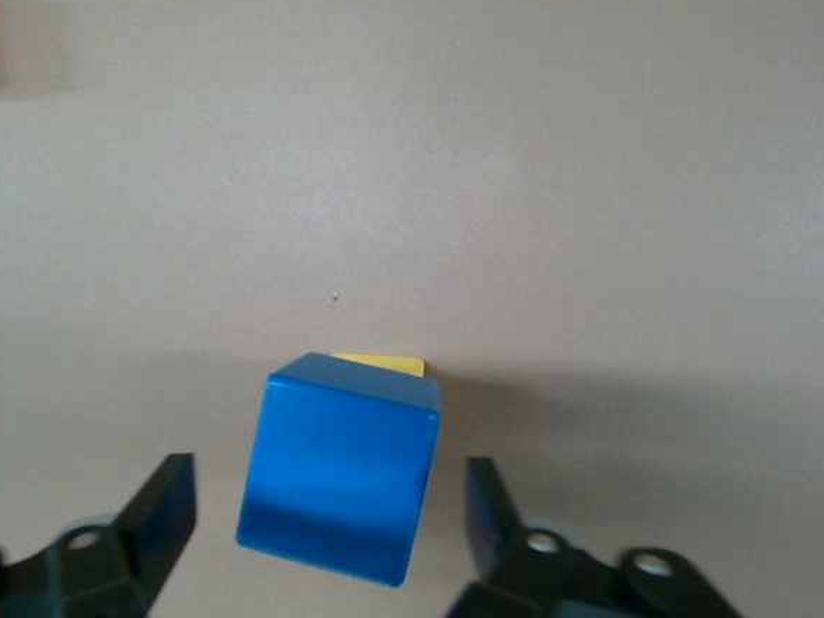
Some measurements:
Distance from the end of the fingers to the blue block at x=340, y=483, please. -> 0.6 centimetres.
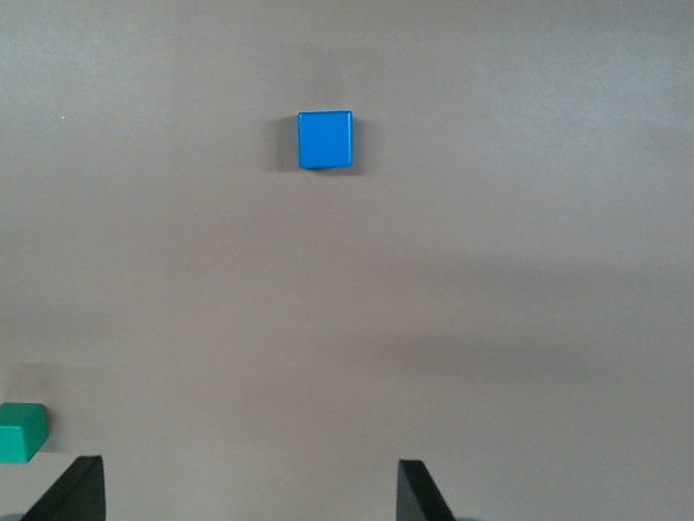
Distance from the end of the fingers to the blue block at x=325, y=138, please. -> 35.3 centimetres.
